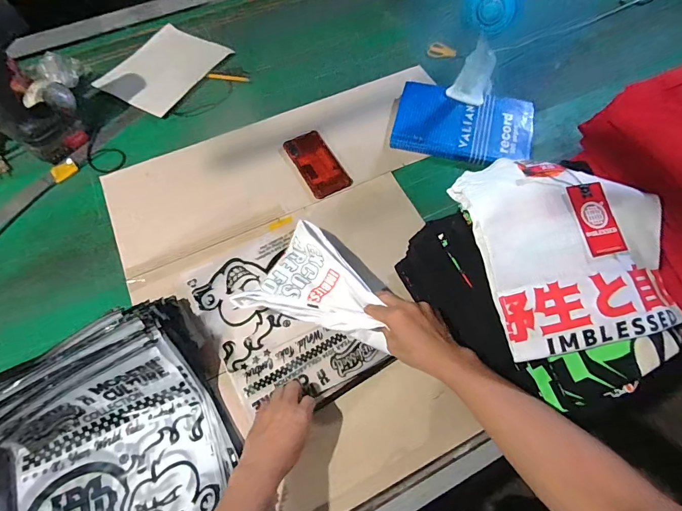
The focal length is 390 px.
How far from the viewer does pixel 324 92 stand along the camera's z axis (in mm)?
944

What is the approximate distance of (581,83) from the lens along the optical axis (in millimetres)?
863

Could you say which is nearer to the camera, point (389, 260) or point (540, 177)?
point (540, 177)

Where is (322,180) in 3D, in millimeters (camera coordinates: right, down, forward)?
(-35, -149, 774)

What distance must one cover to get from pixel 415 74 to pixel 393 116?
0.145 meters

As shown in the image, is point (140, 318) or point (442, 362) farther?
point (140, 318)

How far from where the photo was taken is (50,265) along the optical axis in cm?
71.7

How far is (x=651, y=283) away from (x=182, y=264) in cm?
70.5

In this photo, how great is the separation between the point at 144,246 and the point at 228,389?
1.060ft

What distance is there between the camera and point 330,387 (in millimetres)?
606

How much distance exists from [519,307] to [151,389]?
1.660 ft

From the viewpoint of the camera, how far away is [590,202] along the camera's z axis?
0.456 metres

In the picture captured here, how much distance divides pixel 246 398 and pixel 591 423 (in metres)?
1.570

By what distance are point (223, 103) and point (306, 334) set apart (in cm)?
59.3

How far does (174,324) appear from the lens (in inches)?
23.23

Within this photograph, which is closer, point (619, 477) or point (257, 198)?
point (619, 477)

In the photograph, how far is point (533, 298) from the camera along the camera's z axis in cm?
44.3

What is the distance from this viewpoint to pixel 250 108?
2.996 ft

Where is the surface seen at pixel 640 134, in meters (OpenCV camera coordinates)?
(0.370, -0.149, 0.476)

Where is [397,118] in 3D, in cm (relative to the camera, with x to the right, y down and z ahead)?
(12.1, -29.5, 84.2)

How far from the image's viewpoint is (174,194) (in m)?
0.800

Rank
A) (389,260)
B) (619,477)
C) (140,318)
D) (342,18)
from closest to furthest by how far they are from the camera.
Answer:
(619,477) < (140,318) < (389,260) < (342,18)

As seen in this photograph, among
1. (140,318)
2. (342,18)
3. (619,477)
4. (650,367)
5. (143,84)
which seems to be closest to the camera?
(619,477)
